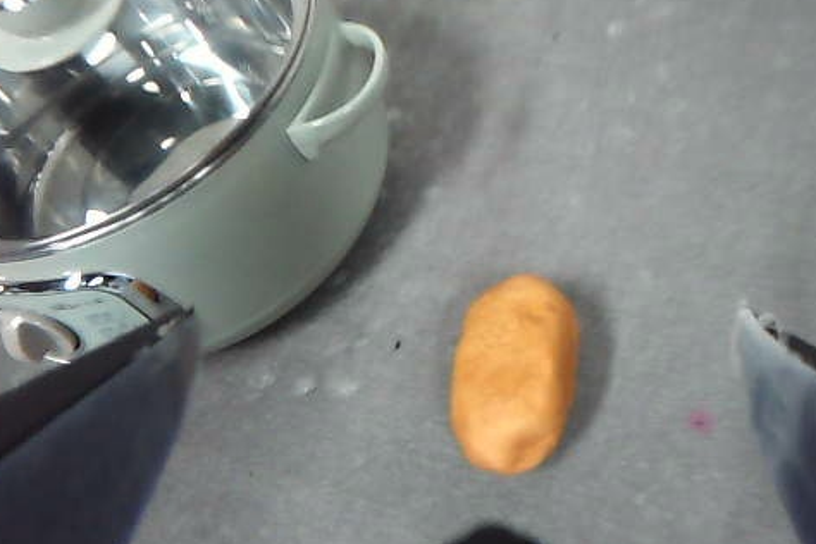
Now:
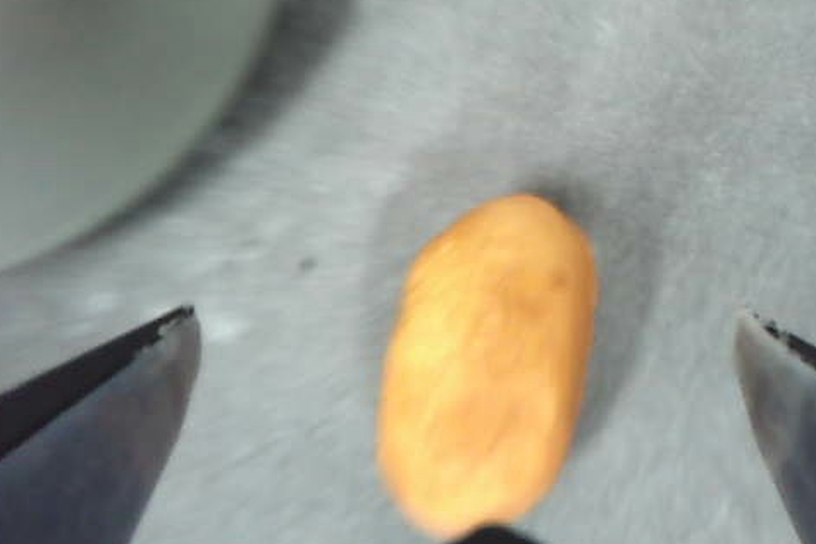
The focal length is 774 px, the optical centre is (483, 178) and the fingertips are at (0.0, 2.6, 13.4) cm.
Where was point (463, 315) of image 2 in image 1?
[496, 325]
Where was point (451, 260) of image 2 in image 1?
[488, 302]
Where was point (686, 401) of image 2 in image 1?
[640, 403]
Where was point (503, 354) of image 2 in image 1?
[520, 341]
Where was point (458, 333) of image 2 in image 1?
[494, 333]
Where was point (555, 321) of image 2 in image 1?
[550, 325]
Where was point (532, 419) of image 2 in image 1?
[539, 375]
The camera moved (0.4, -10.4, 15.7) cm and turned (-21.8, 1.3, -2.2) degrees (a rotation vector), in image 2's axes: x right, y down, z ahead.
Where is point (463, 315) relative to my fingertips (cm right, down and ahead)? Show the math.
Same point in image 1: (496, 325)
Lens distortion: small
With the camera's turn undone = (496, 325) rotated by (21.8, -1.3, 2.2) degrees = (478, 27)
Parallax in y = 27 − 315 = -288 px
Pixels from centre = 27 − 178 = -151 px
Depth = (focal length × move down − pixels from centre × move ahead) ÷ parallax = (774 × (-10.4) − (-151) × 15.7) ÷ (-288) = (-8049.6 − (-2370.7)) ÷ (-288) = -5678.9 ÷ (-288) = 19.7 cm
Right of the camera = (x − centre x) × depth ÷ focal length = (463 − 483) × 19.7 ÷ 774 = -0.5 cm
Down from the camera = (y − centre y) × depth ÷ focal length = (315 − 178) × 19.7 ÷ 774 = 3.5 cm
From the fingertips = (right, down, depth) − fingertips = (-0.5, 3.5, 19.7) − (0.0, 2.6, 13.4) = (-0.5, 0.9, 6.3) cm
Between the fingers? no
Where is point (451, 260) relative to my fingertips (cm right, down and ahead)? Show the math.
Same point in image 1: (488, 302)
Lens distortion: small
With the camera's turn undone = (488, 302) rotated by (21.8, -1.3, 2.2) degrees = (471, 3)
Parallax in y = 3 − 260 = -257 px
Pixels from centre = 3 − 178 = -175 px
Depth = (focal length × move down − pixels from centre × move ahead) ÷ parallax = (774 × (-10.4) − (-175) × 15.7) ÷ (-257) = (-8049.6 − (-2747.5)) ÷ (-257) = -5302.1 ÷ (-257) = 20.6 cm
Right of the camera = (x − centre x) × depth ÷ focal length = (451 − 483) × 20.6 ÷ 774 = -0.9 cm
Down from the camera = (y − centre y) × depth ÷ focal length = (260 − 178) × 20.6 ÷ 774 = 2.2 cm
From the fingertips = (right, down, depth) − fingertips = (-0.9, 2.2, 20.6) − (0.0, 2.6, 13.4) = (-0.9, -0.4, 7.2) cm
Between the fingers? no
